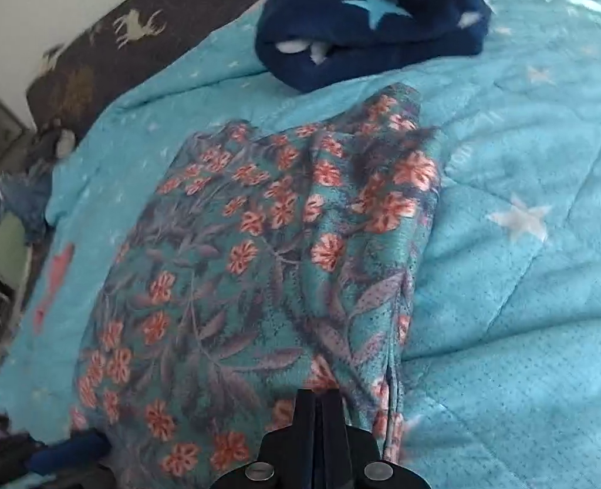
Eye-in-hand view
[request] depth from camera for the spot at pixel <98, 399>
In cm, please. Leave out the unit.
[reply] 17.9
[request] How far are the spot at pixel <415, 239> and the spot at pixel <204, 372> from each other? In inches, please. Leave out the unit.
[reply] 4.1
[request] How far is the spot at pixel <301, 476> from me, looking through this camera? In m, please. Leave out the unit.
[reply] 0.070
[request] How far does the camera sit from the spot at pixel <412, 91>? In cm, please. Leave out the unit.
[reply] 22.1
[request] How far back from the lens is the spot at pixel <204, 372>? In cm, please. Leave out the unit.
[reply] 14.6
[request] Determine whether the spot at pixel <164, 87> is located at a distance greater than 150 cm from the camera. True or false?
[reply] false
